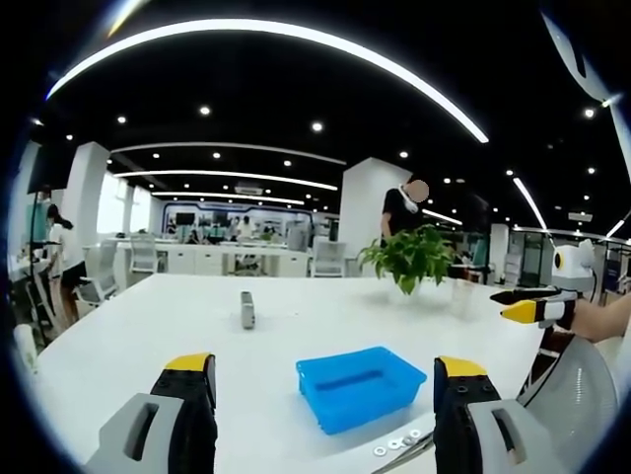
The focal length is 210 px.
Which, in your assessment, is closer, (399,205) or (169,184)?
(399,205)

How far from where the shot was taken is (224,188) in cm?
506.2

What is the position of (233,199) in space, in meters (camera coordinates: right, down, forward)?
(-2.576, -1.579, 5.113)

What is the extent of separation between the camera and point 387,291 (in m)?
1.032

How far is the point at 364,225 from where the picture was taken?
137.13 inches

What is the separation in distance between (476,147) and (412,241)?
312.4 centimetres

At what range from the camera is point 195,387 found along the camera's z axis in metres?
0.062

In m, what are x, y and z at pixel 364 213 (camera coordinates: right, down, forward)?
(0.636, -0.760, 3.506)

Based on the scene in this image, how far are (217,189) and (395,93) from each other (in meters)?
5.013

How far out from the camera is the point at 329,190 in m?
5.332

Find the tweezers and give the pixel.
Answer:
(409, 456)

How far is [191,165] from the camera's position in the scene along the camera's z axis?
386.7cm

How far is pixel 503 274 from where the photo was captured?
415.7 cm

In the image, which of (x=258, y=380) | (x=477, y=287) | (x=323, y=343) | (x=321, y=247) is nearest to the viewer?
(x=258, y=380)

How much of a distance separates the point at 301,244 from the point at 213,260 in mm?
1630

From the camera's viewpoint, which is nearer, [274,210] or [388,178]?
[388,178]

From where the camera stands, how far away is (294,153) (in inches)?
143.34

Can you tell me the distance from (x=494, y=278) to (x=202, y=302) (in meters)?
6.321
